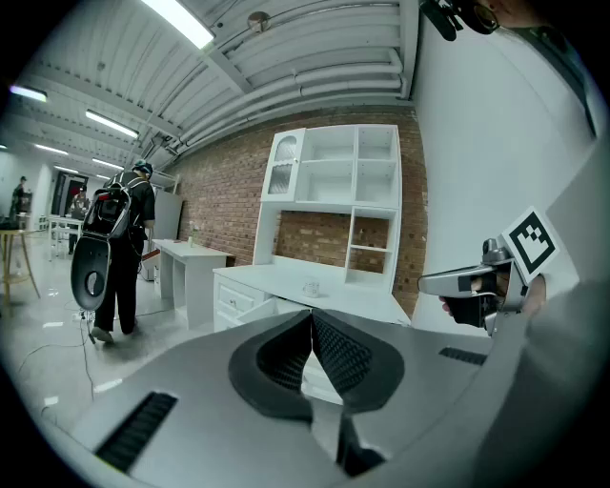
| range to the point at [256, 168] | 5 feet. |
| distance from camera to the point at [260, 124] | 5 feet. |
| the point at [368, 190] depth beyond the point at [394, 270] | 1 foot. |
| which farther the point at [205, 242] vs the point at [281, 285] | The point at [205, 242]. |
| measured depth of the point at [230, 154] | 6 feet. |
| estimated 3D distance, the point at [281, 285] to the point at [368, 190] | 3 feet. |
